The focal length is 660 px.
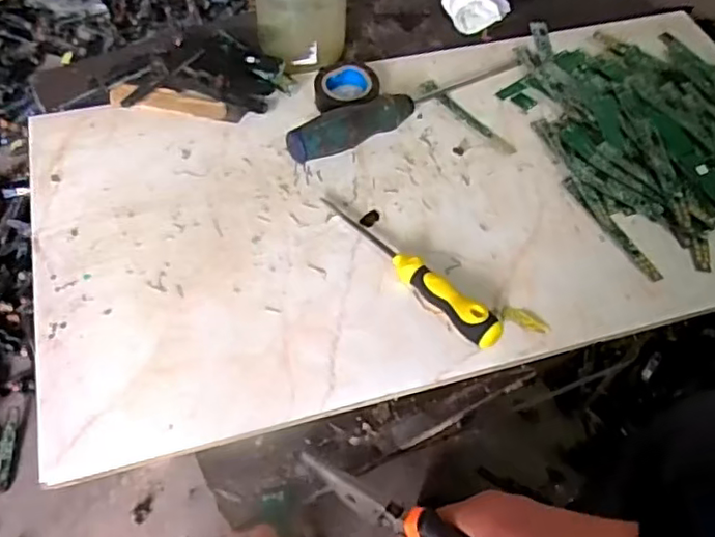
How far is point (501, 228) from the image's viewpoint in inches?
18.22

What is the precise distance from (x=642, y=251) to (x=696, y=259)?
0.119 feet

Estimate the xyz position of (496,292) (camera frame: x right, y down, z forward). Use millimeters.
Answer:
(92, 16, 433)

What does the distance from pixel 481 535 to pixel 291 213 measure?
0.242 m

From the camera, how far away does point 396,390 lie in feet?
1.294

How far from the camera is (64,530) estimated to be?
2.449 feet

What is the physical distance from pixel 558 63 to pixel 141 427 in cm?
42.8

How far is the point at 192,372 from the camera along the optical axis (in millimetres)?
389

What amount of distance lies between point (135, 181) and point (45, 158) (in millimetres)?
68

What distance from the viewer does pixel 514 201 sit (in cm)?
47.6

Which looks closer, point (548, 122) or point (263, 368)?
point (263, 368)

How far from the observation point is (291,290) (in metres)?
0.424

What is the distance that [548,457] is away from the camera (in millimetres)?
799

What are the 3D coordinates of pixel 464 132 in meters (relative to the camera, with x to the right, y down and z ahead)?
(0.083, -0.106, 0.511)

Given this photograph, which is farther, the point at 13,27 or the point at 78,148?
the point at 13,27

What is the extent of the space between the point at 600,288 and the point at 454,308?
0.361 ft

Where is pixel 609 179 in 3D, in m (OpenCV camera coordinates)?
(0.184, -0.065, 0.480)

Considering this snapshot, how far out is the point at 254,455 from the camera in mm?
374

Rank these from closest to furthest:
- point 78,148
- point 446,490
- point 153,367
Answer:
point 153,367 < point 78,148 < point 446,490

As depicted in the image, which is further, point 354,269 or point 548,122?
point 548,122

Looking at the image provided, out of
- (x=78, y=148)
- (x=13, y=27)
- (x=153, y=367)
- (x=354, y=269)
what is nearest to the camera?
(x=153, y=367)

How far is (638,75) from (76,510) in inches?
28.99

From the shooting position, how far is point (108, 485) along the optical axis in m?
0.766
